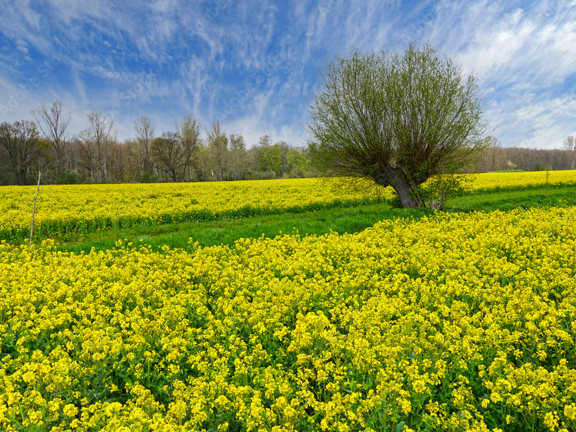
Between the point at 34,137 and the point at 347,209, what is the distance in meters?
61.1

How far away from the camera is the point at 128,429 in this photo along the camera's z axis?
261 cm

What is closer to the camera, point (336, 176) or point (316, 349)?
point (316, 349)

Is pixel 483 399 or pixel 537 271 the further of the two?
pixel 537 271

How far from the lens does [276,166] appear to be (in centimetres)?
7958

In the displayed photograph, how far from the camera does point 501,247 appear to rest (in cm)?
832

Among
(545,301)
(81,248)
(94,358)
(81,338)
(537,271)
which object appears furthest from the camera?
(81,248)

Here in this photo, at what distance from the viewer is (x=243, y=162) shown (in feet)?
226

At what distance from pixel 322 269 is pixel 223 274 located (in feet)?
7.35

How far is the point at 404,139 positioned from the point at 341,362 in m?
15.4

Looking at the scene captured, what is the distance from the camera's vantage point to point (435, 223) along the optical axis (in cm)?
1223

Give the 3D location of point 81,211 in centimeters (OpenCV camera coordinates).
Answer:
(-1253, -28, 1865)

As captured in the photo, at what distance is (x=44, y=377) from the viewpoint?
343 cm

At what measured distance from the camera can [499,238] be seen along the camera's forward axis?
8.62 meters

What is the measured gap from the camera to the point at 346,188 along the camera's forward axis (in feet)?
77.8

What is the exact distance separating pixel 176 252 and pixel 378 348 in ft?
22.0

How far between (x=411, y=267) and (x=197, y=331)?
4.90m

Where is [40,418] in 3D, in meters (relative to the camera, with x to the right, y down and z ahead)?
(-2.33, 1.91, 2.89)

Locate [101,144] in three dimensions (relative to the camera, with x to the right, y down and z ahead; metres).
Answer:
(-40.01, -15.44, 65.71)

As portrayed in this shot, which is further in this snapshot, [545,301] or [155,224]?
[155,224]

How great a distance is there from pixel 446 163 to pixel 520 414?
54.3 ft

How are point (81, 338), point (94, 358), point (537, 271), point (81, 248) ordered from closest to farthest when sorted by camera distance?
point (94, 358) < point (81, 338) < point (537, 271) < point (81, 248)

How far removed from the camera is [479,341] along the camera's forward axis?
4.01 metres
